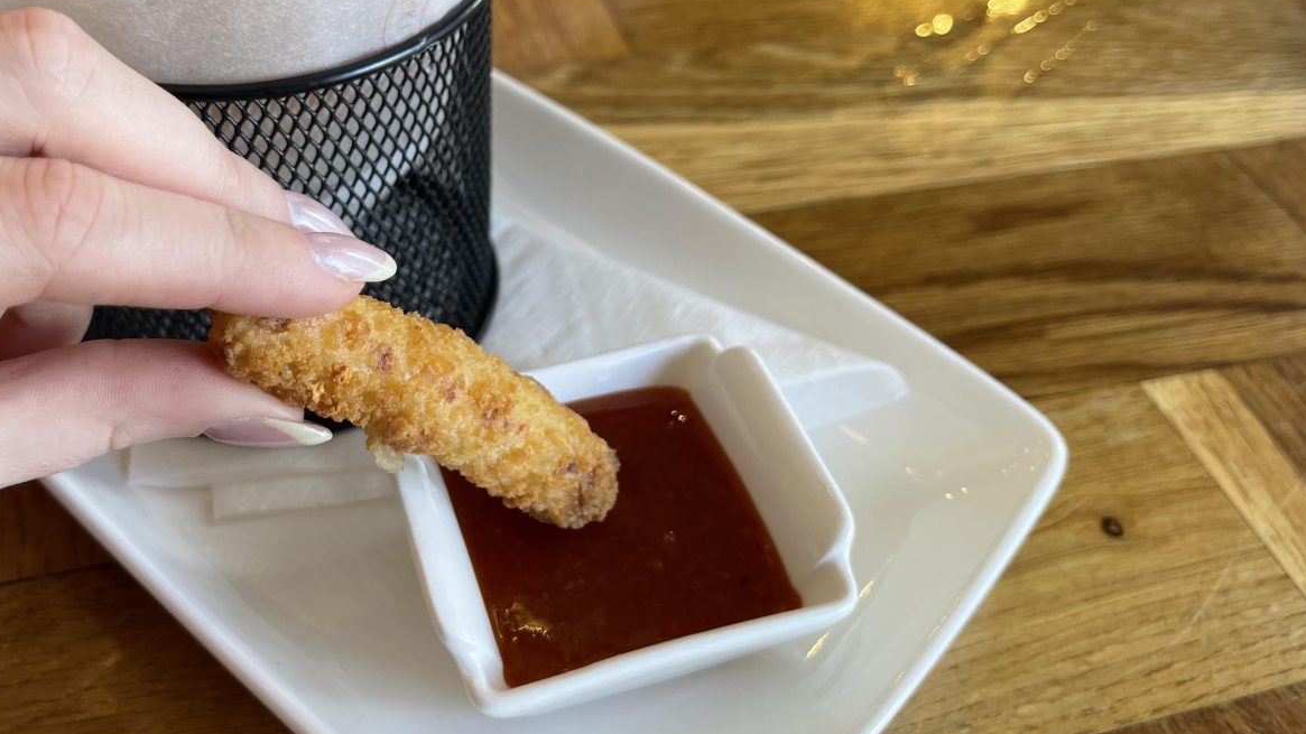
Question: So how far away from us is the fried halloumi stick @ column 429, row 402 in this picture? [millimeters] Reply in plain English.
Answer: Looking through the camera, the fried halloumi stick @ column 429, row 402 is about 247 mm away.

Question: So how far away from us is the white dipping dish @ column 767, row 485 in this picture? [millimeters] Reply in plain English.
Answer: Looking through the camera, the white dipping dish @ column 767, row 485 is about 267 mm away.

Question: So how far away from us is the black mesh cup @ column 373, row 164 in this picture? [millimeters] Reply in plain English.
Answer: Looking through the camera, the black mesh cup @ column 373, row 164 is about 273 mm away.

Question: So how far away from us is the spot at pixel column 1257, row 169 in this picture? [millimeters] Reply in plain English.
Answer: Looking through the camera, the spot at pixel column 1257, row 169 is about 362 mm away.

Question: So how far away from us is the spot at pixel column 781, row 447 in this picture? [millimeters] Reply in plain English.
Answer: Looking through the camera, the spot at pixel column 781, row 447 is about 265 mm away.

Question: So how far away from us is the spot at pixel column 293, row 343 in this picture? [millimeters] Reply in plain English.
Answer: Looking through the camera, the spot at pixel column 293, row 343 is about 231 mm away.

